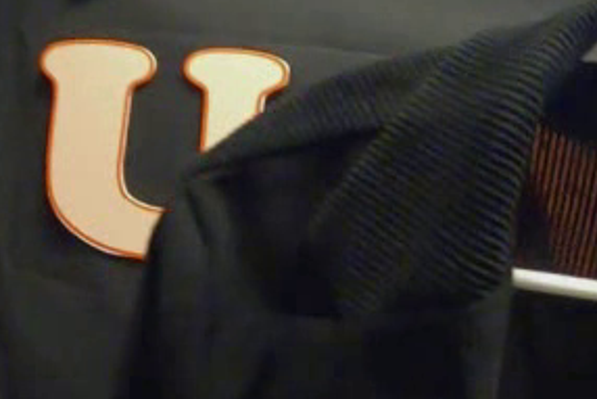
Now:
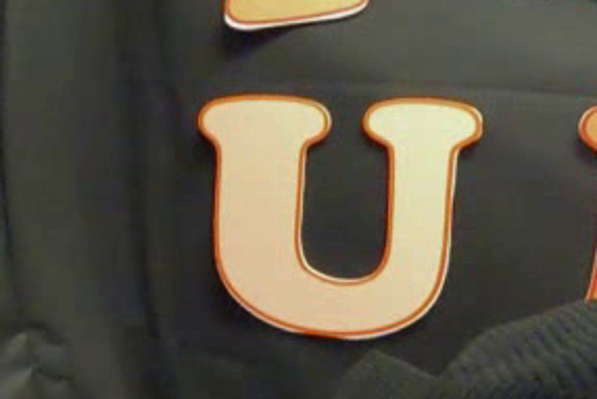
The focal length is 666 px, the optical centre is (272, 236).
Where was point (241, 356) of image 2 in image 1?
[65, 277]
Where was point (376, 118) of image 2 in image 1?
[195, 64]
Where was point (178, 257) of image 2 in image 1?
[15, 187]
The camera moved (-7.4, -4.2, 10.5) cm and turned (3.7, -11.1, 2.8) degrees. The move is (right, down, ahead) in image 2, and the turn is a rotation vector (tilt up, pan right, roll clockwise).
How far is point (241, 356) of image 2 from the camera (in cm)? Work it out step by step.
Match in image 1: (65, 277)
Lens distortion: too large to triangulate
Depth by eye ≈ 87.5 cm
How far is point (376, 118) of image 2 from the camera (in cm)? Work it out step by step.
Match in image 1: (195, 64)
Lens distortion: too large to triangulate
Depth by eye ≈ 79.3 cm
